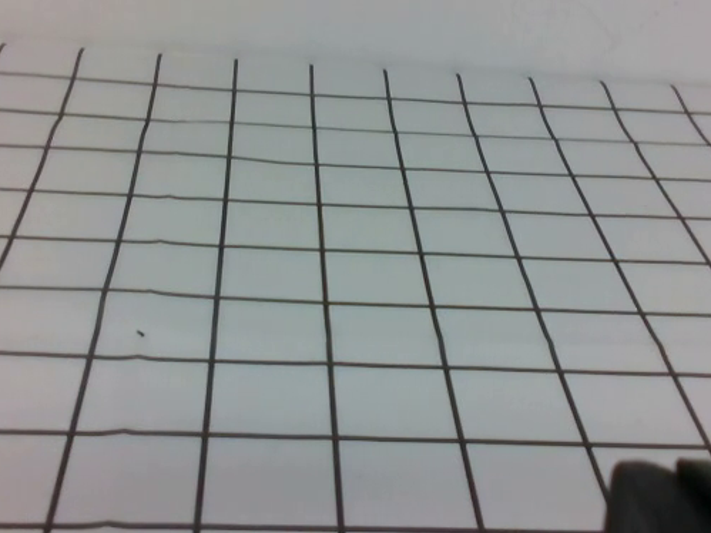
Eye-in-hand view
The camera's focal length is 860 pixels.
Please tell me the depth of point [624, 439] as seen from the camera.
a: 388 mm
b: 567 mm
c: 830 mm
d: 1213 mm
a

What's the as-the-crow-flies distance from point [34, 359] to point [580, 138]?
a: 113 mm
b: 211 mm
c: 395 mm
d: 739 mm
c

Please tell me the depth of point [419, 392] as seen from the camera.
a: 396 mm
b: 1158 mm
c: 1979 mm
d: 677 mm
a

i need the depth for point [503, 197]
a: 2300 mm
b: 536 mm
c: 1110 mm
b

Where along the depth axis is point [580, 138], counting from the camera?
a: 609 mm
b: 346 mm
a

